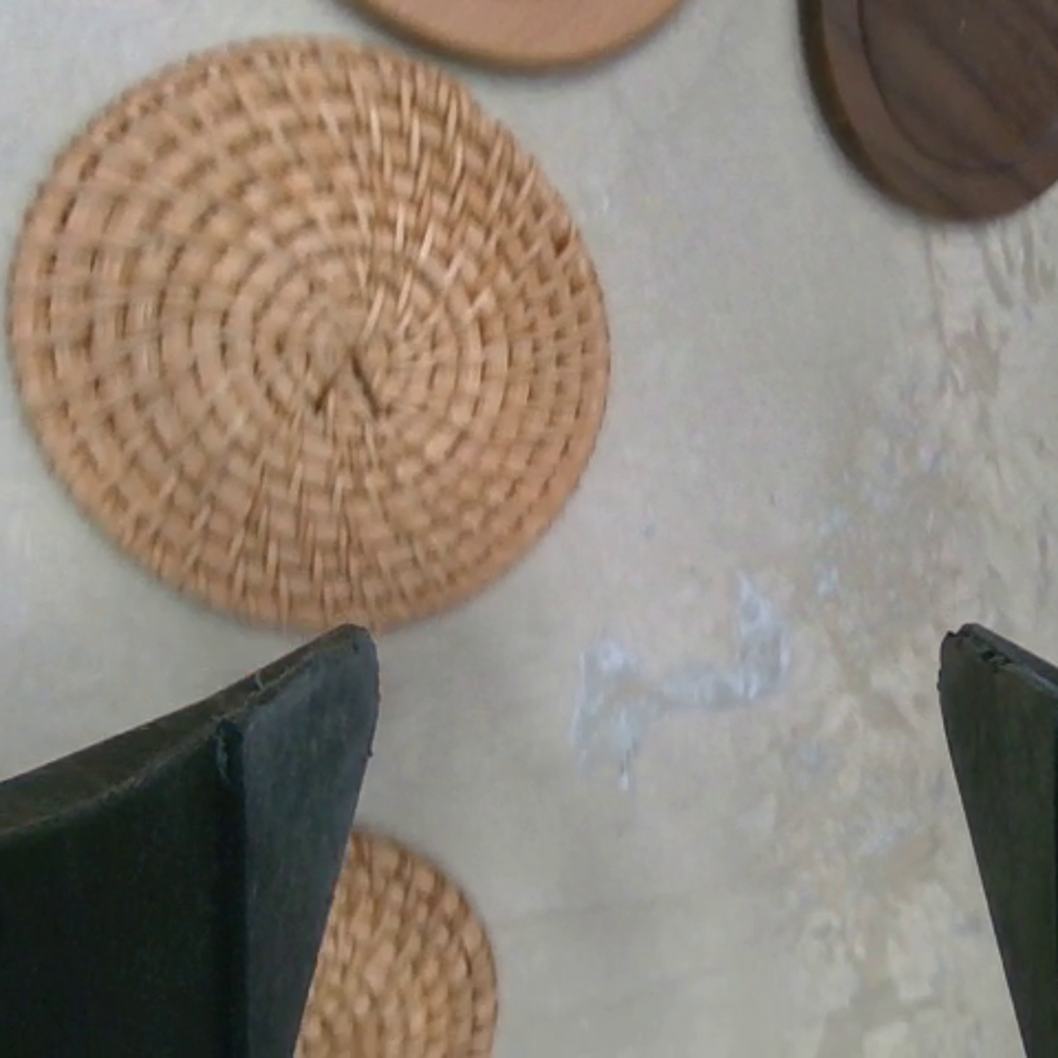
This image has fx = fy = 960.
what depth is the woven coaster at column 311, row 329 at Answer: 161 millimeters
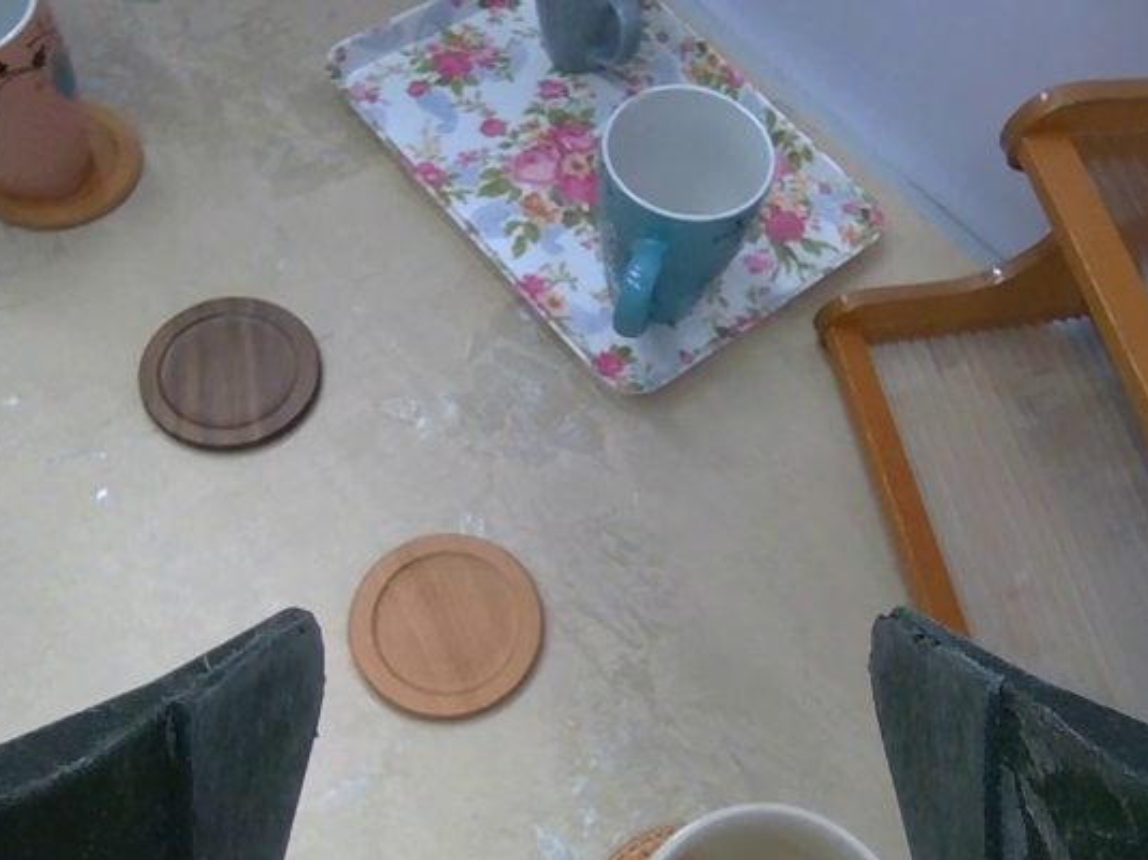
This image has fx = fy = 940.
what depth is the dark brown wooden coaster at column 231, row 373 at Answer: 475 millimeters
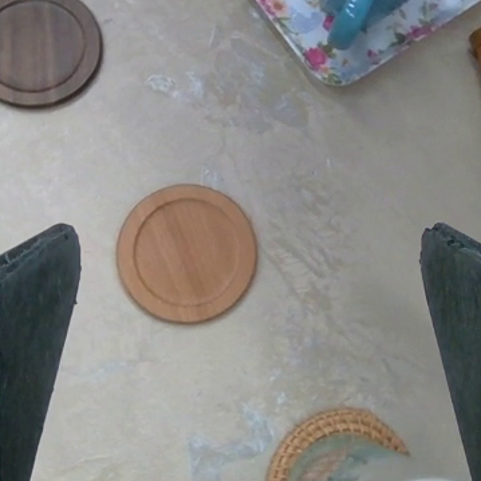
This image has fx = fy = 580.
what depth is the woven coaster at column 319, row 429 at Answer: 365 millimeters
